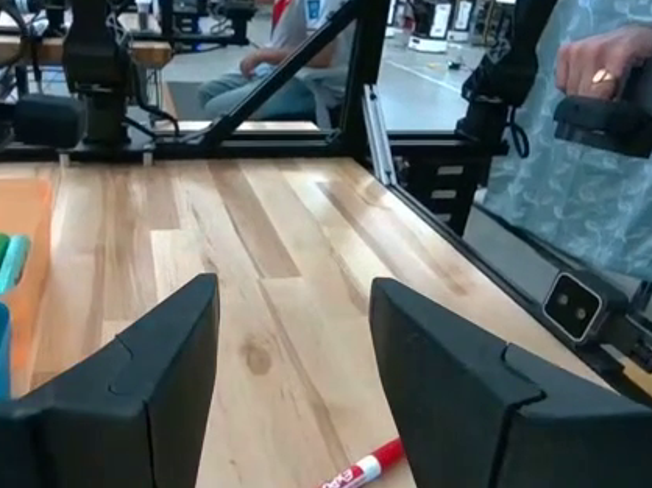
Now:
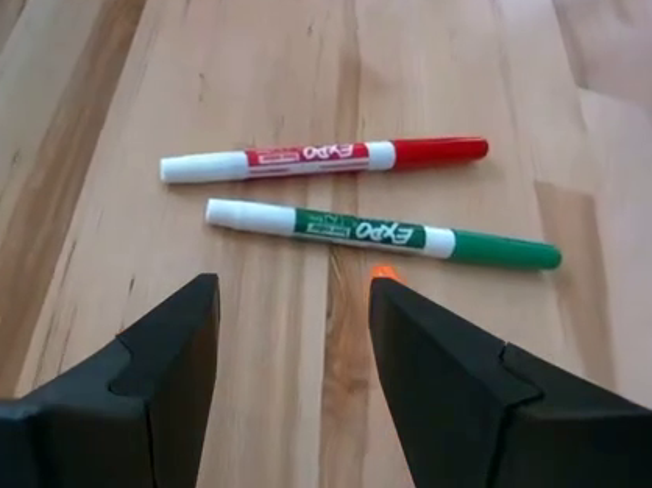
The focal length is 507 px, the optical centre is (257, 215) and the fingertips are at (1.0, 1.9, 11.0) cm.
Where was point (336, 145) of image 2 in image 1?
[340, 474]
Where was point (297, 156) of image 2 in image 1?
out of view
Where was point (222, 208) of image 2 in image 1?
out of view
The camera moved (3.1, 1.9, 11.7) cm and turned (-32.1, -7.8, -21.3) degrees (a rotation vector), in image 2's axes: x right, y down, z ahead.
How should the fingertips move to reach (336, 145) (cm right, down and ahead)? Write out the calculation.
Match in image 1: (340, 474)
Lens distortion: small
Corrected for the turn = (340, 474) rotated by (32.1, 7.8, 21.3) degrees = (357, 201)
Parallax in y = 201 - 145 = 56 px
Pixels from centre = 201 - 215 = -14 px
Depth = (focal length · move down - pixels from centre · move ahead) / parallax = (507 · 1.9 - (-14) · 11.7) / 56 = (963.3 - (-163.8)) / 56 = 1127.1 / 56 = 20.1 cm
Right of the camera = (x - centre x) · depth / focal length = (336 - 257) · 20.1 / 507 = 3.1 cm
Down from the camera = (y - centre y) · depth / focal length = (145 - 215) · 20.1 / 507 = -2.8 cm
From the fingertips = (right, down, depth) - fingertips = (3.1, -2.8, 20.1) - (1.0, 1.9, 11.0) = (2.1, -4.7, 9.1) cm
Between the fingers? no
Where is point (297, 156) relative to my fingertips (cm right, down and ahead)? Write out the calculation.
Match in image 1: out of view, so can't triangulate
Depth ≈ 18.6 cm
Right of the camera = (x - centre x) · depth / focal length = (297 - 257) · 18.6 / 507 = 1.5 cm
Down from the camera = (y - centre y) · depth / focal length = (156 - 215) · 18.6 / 507 = -2.2 cm
From the fingertips = (right, down, depth) - fingertips = (1.5, -2.2, 18.6) - (1.0, 1.9, 11.0) = (0.5, -4.1, 7.6) cm
Between the fingers? no
